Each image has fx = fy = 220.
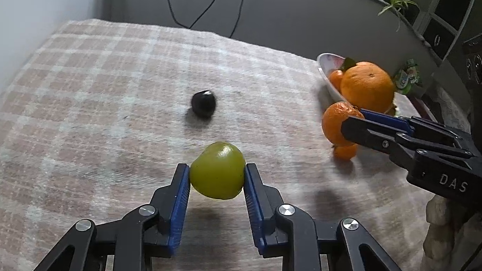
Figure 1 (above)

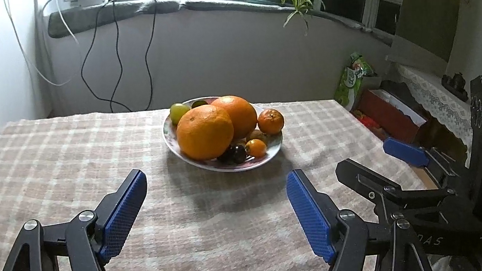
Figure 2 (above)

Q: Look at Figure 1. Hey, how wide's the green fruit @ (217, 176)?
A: 2.8 centimeters
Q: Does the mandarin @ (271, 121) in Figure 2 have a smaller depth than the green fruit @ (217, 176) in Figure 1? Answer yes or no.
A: no
